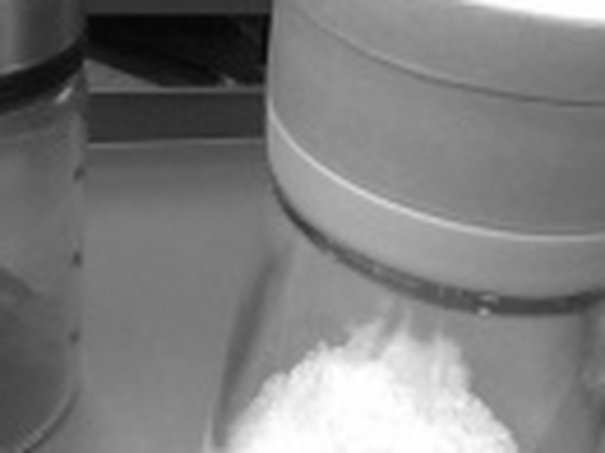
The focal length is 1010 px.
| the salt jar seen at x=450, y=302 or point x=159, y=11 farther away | point x=159, y=11 |
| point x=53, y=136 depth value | 16.9 cm |
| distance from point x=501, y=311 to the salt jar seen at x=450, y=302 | 0.6 cm |
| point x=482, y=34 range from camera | 9.4 cm |
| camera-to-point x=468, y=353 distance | 11.7 cm |
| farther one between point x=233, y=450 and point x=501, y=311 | point x=233, y=450 |
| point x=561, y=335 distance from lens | 11.8 cm |
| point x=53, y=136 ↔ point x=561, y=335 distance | 9.3 cm |
